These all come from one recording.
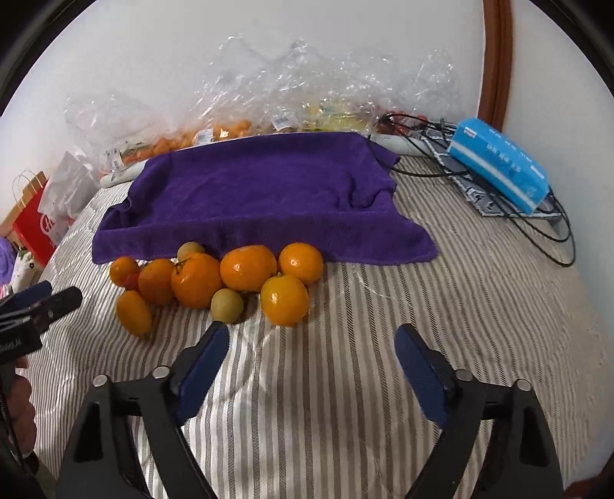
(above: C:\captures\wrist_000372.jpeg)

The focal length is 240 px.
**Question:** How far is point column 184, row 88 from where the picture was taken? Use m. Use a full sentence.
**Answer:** As far as I can tell, point column 184, row 88 is 0.335 m from the camera.

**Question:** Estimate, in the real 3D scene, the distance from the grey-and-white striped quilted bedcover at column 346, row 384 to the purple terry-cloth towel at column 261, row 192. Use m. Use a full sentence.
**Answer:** distance from the grey-and-white striped quilted bedcover at column 346, row 384 to the purple terry-cloth towel at column 261, row 192 is roughly 0.223 m

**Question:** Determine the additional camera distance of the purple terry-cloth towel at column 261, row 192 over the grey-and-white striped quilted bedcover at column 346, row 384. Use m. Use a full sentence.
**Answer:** The camera's distance to the purple terry-cloth towel at column 261, row 192 is greater than its distance to the grey-and-white striped quilted bedcover at column 346, row 384 by 0.134 m.

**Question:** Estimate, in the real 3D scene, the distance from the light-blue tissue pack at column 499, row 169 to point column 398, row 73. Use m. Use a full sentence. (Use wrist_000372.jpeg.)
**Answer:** The segment joining the light-blue tissue pack at column 499, row 169 and point column 398, row 73 has a length of 0.254 m.

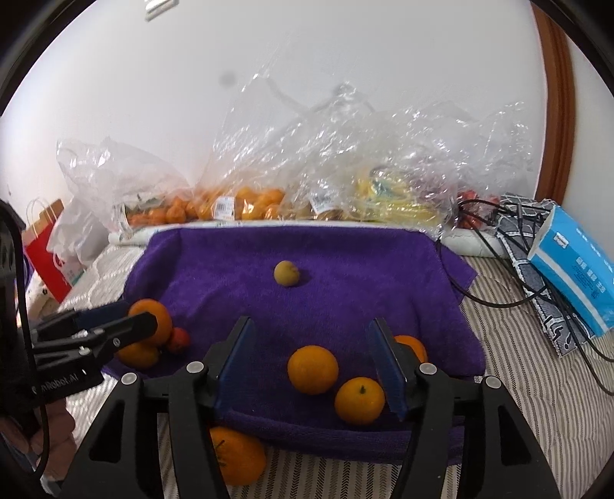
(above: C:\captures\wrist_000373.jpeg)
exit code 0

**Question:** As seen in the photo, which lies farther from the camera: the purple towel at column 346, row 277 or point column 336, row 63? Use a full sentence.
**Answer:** In this photo, of the purple towel at column 346, row 277 and point column 336, row 63, the more distant one is point column 336, row 63.

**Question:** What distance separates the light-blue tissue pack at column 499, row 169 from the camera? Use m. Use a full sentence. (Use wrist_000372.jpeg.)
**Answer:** From the lens, the light-blue tissue pack at column 499, row 169 is about 0.224 m away.

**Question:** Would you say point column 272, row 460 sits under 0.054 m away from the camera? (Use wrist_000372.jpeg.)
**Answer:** No.

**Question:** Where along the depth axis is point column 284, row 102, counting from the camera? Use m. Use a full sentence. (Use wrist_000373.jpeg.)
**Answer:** The distance between the camera and point column 284, row 102 comes out to 0.284 m.

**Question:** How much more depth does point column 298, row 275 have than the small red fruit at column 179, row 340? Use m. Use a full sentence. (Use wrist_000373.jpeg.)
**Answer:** Depth-wise, point column 298, row 275 exceeds the small red fruit at column 179, row 340 by 0.069 m.

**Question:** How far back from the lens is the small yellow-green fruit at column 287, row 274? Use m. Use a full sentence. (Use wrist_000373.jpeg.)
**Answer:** From where the picture was taken, the small yellow-green fruit at column 287, row 274 is about 0.232 m away.

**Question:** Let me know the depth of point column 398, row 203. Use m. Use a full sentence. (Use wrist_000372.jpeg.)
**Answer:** The z-distance from the camera to point column 398, row 203 is 0.249 m.

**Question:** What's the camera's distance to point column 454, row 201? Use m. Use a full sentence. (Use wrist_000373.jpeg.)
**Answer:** The camera depth at point column 454, row 201 is 0.204 m.

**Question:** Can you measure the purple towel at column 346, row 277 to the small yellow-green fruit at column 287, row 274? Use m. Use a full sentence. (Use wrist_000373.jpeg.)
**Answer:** As the crow flies, the purple towel at column 346, row 277 to the small yellow-green fruit at column 287, row 274 is 0.060 m.

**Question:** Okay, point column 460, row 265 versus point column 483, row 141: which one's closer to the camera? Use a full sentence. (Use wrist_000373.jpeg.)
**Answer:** Of point column 460, row 265 and point column 483, row 141, the lower depth value goes to point column 460, row 265.

